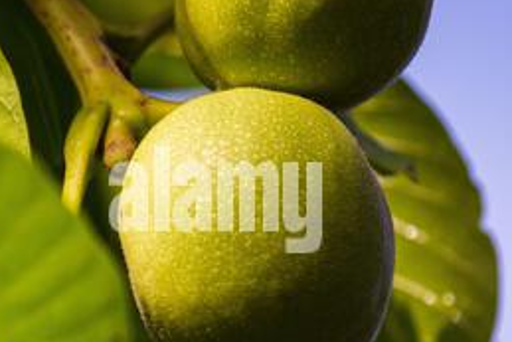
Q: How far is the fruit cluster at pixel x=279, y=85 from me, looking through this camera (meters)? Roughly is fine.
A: 0.40 m
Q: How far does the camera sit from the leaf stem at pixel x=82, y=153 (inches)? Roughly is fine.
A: 15 in
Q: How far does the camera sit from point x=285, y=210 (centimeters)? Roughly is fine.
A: 37 cm
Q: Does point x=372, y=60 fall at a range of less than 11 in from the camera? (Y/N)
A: N
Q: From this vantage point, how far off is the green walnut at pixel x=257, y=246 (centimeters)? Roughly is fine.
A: 37 cm
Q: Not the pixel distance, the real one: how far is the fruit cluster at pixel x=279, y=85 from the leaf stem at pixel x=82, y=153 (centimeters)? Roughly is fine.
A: 4 cm
